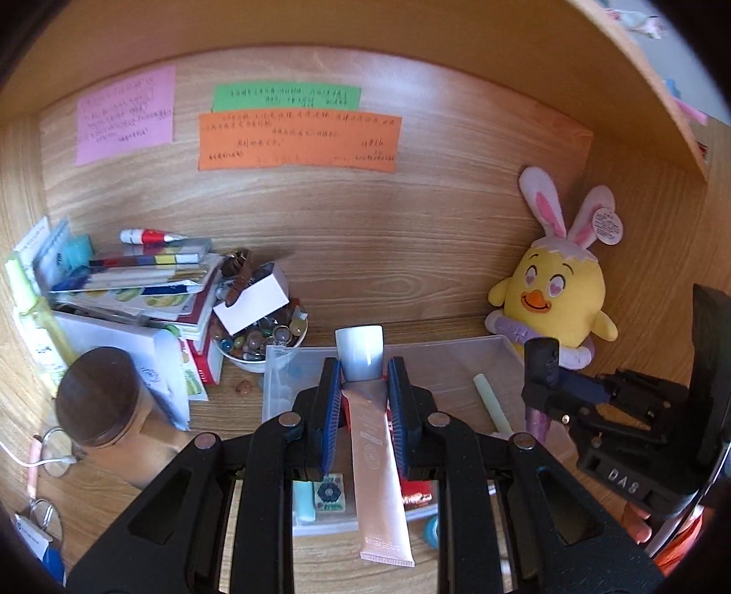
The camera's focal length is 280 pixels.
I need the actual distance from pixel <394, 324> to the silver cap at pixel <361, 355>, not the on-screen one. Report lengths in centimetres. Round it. 30 cm
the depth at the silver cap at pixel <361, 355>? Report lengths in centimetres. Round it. 12 cm
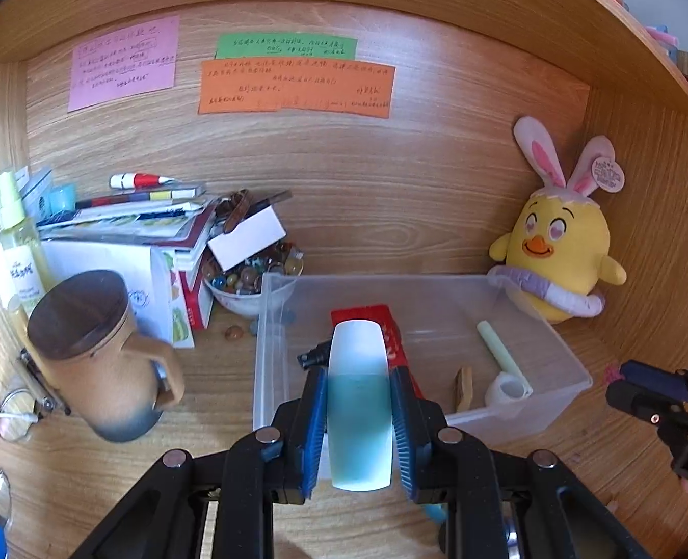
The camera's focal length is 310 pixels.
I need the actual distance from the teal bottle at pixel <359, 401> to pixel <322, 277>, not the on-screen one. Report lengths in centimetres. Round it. 18 cm
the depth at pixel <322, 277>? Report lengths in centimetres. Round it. 28 cm
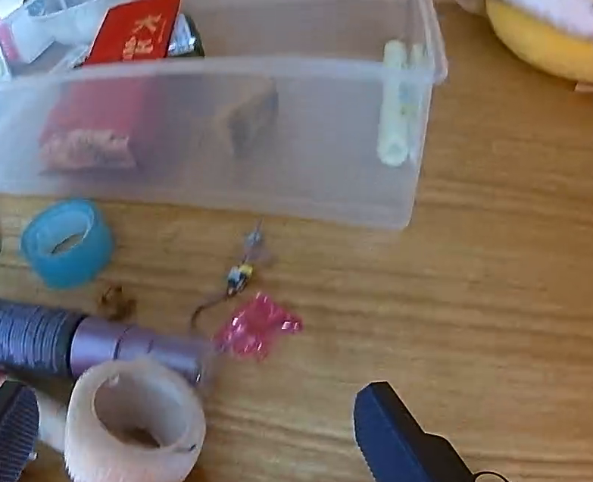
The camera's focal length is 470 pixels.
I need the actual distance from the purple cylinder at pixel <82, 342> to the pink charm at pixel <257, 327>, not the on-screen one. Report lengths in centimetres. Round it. 6 cm
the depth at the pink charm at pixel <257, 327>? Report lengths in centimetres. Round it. 16 cm
